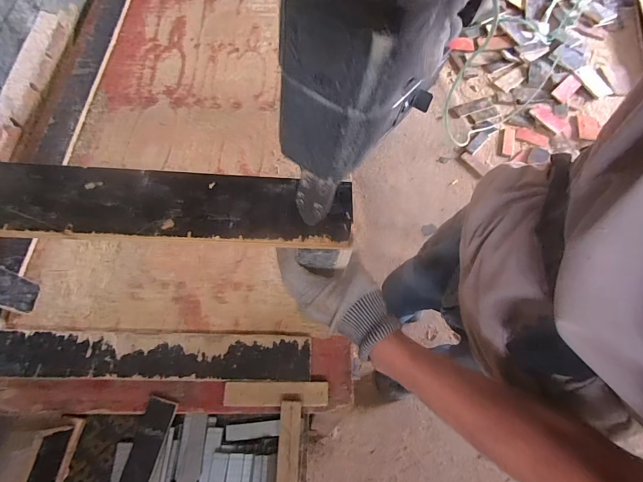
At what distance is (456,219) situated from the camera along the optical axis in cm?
59.1

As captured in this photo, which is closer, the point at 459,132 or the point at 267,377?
the point at 267,377

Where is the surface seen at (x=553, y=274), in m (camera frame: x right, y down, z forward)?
(0.233, 0.034, 0.339)

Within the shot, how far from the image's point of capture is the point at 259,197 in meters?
0.38

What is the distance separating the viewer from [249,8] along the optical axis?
3.643ft

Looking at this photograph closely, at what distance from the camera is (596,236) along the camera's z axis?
222mm

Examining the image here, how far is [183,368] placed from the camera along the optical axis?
0.66m

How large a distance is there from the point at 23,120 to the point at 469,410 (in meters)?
1.16

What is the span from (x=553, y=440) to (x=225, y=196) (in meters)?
0.38

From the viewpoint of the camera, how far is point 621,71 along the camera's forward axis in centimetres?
189.0

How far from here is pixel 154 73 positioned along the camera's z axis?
97.9 centimetres

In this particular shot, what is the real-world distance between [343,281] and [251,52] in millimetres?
895

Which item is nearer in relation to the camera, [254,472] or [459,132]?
[254,472]

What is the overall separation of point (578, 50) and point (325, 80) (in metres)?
2.53

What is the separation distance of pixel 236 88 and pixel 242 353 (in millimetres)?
705

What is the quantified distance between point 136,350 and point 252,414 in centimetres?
24.8

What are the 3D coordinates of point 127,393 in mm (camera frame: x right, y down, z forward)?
(-353, 279, 644)

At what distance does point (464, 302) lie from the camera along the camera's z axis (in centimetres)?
45.7

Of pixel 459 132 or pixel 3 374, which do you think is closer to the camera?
pixel 3 374

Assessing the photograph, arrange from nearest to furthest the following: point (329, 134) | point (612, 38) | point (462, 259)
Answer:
point (329, 134), point (462, 259), point (612, 38)

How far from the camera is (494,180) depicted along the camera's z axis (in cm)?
46.4

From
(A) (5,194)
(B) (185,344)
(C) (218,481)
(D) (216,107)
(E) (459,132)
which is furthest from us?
(E) (459,132)

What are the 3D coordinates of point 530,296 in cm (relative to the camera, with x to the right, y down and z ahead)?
(21.3, 5.7, 34.5)
